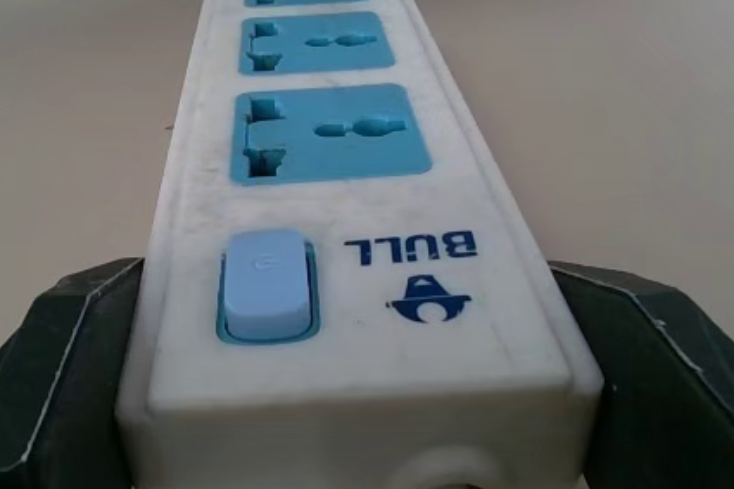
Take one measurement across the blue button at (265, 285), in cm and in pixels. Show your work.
Real size ≈ 1.0 cm
Opposite edges: (223, 285), (310, 285)
Size in pixels = 310 - 223 = 87 px
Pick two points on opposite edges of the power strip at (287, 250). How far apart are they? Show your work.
Real size ≈ 5.2 cm
Opposite edges: (147, 256), (533, 242)
Size in pixels = √((533 - 147)² + (256 - 242)²) = 386 px
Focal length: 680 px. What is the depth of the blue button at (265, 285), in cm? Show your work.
Distance from the camera = focal length · real size / size in pixels = 680 · 1.0 / 87 = 7.8 cm
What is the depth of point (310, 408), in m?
0.073
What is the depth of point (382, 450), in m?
0.077
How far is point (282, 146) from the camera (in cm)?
11.5
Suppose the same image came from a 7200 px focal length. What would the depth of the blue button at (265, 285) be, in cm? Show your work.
Distance from the camera = focal length · real size / size in pixels = 7200 · 1.0 / 87 = 82.8 cm
